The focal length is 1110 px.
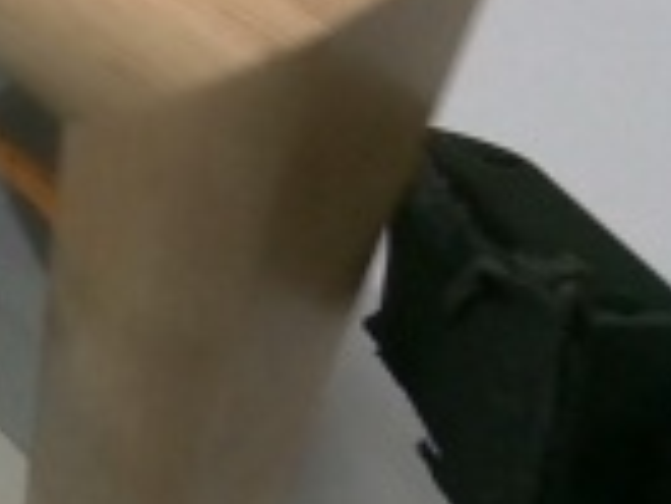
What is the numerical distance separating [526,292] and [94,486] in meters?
0.038

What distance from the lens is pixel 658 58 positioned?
0.255 m

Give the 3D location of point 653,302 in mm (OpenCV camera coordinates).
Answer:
(19, 3, 77)

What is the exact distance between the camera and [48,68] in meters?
0.067

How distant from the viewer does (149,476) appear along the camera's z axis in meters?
0.088

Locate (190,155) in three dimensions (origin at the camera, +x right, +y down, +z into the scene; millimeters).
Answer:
(-9, -6, 68)

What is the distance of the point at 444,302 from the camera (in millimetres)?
87

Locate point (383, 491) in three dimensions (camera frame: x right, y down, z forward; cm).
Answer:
(0.7, 3.8, 18.5)

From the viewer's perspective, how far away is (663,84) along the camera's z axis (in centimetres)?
25.1

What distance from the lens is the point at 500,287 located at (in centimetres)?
8.0

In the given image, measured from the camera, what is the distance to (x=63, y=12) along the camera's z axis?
2.56 inches

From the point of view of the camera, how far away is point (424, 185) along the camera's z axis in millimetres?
92

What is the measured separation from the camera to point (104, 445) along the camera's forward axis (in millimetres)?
87
